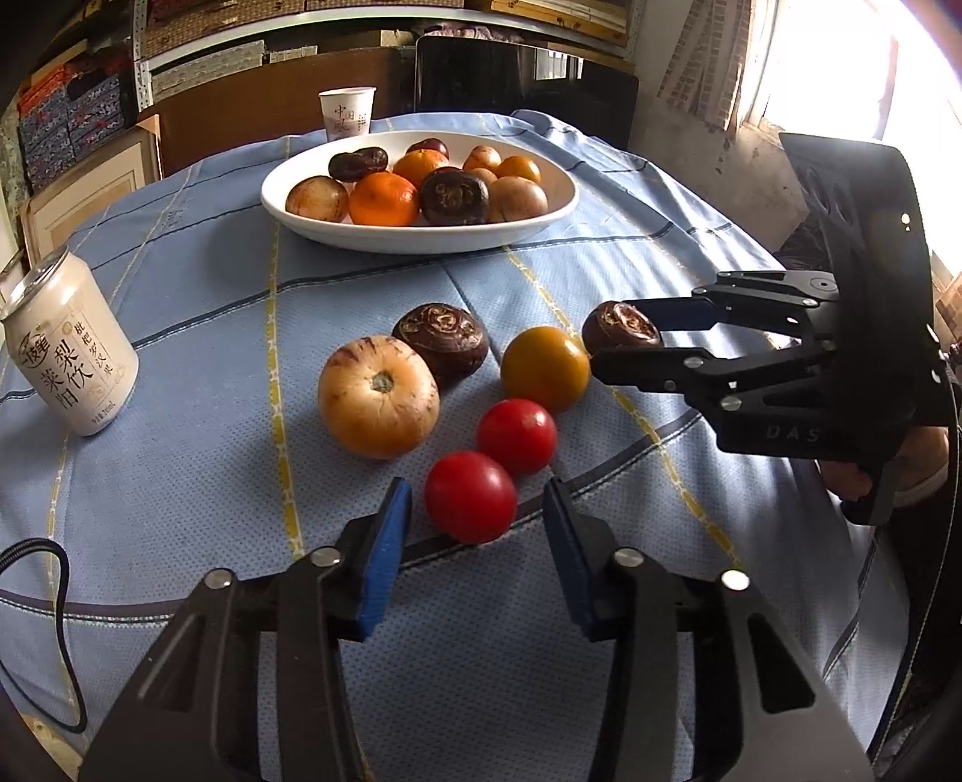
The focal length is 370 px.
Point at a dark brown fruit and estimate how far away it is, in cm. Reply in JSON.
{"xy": [442, 343], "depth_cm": 15.1}
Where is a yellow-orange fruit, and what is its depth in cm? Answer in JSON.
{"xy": [546, 369], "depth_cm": 14.1}
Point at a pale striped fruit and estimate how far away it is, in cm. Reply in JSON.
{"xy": [379, 405], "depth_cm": 12.3}
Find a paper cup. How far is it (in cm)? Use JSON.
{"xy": [347, 115], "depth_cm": 33.3}
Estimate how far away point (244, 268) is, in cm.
20.6
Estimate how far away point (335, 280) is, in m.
0.204
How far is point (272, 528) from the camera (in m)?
0.118
